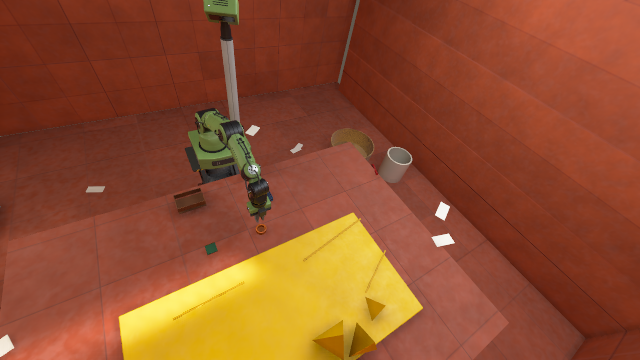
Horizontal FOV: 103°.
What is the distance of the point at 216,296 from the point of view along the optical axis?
3.434 ft

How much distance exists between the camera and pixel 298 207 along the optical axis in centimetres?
141.4

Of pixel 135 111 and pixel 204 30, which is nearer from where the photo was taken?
pixel 204 30

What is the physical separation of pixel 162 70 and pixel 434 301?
9.957 feet

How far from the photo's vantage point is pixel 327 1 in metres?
2.95

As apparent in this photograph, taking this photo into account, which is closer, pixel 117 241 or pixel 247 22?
pixel 117 241

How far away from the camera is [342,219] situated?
1.39 metres

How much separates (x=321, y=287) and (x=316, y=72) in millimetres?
3144

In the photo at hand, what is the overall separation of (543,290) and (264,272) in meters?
2.41

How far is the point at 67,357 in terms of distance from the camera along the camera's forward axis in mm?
873

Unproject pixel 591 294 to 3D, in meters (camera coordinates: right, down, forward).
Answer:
(1.986, 0.837, 1.888)

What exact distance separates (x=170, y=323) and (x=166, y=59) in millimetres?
2525

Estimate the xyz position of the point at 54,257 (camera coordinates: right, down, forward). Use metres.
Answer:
(-1.092, 0.319, 1.061)

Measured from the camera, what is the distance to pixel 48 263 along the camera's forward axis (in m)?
1.04

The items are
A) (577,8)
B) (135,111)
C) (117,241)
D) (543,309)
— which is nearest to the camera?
(117,241)

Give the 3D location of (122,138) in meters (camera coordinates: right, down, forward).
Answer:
(-1.936, -0.407, 2.530)

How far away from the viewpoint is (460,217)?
8.493 ft

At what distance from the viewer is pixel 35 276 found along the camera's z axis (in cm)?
100.8

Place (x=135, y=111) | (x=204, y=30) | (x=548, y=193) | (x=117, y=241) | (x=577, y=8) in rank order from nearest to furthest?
(x=117, y=241) < (x=577, y=8) < (x=548, y=193) < (x=204, y=30) < (x=135, y=111)

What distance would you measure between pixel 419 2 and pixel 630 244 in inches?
93.87

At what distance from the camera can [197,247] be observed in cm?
118.4

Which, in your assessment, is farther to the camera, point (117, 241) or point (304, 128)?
point (304, 128)

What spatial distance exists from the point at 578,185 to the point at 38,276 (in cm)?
298.7
